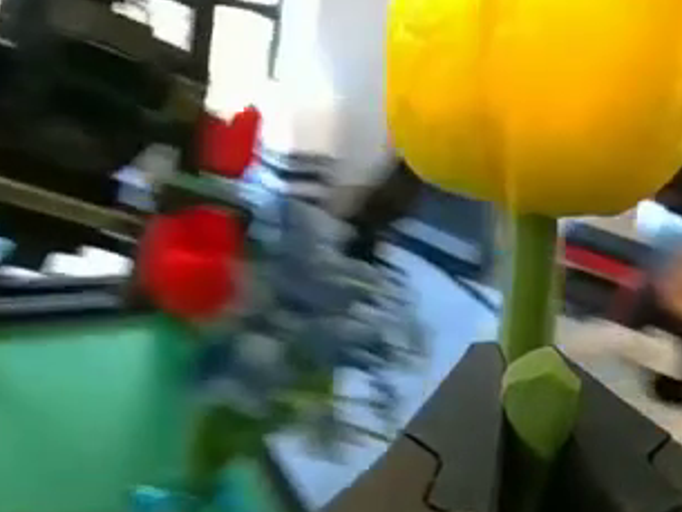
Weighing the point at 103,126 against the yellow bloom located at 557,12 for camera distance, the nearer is the yellow bloom located at 557,12.
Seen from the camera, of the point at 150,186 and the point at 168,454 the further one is the point at 168,454.
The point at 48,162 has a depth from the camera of 34.0 cm.
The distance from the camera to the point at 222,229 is 33.6 cm.
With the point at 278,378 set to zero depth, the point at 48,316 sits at 50.1 cm.
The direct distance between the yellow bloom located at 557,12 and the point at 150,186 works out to 30.5 cm.
